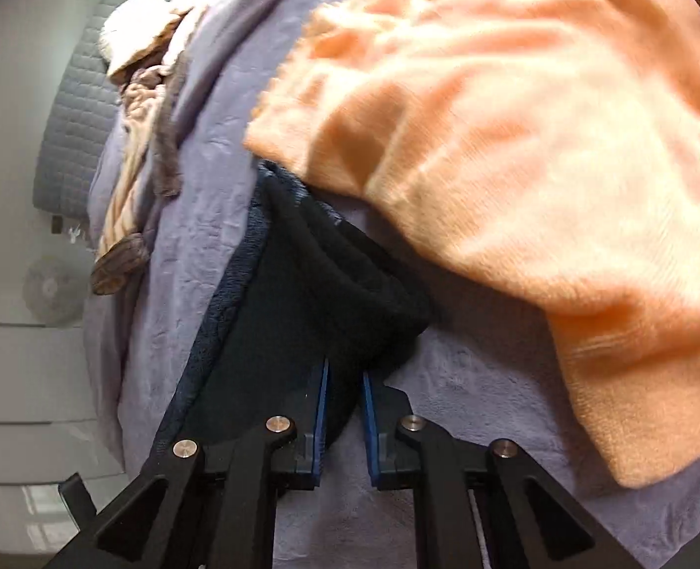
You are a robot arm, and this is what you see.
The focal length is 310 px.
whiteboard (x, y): Not in the image
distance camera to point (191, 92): 28.2 cm
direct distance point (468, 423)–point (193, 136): 40.3 cm
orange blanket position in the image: (523, 149)
